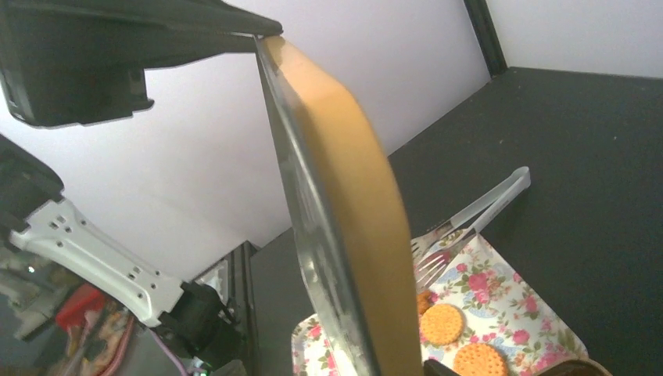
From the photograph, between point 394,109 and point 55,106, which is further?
point 394,109

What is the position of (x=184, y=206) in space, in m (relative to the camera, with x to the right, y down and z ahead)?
(-0.318, 0.038, 0.748)

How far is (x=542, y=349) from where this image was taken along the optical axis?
1.024ft

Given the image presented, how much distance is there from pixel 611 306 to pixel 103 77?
43.2 centimetres

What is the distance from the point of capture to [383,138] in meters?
0.80

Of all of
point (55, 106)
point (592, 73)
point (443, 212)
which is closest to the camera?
point (55, 106)

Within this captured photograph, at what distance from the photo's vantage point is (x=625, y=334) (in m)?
0.29

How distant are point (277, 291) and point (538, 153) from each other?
18.92 inches

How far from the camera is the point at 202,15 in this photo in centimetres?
12.8

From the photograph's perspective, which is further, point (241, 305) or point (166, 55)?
point (241, 305)

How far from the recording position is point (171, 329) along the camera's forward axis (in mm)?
435

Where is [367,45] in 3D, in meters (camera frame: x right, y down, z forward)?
(0.083, -0.303, 0.714)

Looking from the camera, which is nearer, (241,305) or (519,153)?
(519,153)

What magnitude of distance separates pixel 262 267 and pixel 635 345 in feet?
1.87

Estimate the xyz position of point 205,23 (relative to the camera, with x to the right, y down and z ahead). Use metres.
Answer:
(-0.047, -0.064, 0.130)

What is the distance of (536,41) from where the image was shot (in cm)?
66.6

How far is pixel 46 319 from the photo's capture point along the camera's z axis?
3.744 ft

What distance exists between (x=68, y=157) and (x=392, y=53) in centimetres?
69.1

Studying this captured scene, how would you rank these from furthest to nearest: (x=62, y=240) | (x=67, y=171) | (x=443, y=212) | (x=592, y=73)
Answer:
(x=67, y=171) → (x=592, y=73) → (x=443, y=212) → (x=62, y=240)

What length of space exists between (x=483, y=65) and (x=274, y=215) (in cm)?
61.1

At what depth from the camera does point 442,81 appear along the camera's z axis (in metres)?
0.79

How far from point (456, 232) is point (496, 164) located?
17.6cm

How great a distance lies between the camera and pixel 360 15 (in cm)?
68.8
